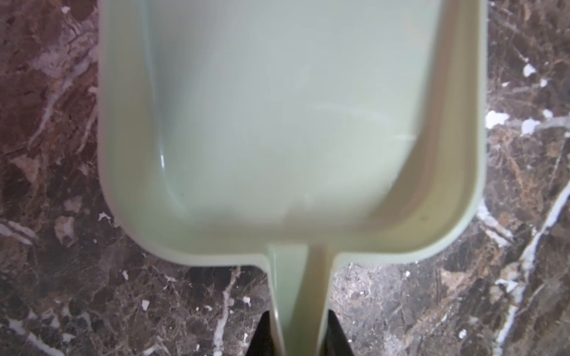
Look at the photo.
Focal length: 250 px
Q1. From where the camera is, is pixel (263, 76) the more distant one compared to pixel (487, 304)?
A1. No

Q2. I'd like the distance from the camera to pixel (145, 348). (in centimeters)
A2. 15.4 centimetres

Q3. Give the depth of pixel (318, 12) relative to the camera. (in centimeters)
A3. 9.9 centimetres

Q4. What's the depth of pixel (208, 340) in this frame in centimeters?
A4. 15.2 centimetres

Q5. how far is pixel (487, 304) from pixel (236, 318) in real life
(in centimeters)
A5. 15.2 centimetres

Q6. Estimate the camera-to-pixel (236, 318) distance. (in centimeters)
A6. 14.9 centimetres

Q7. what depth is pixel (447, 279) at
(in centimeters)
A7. 14.0 centimetres

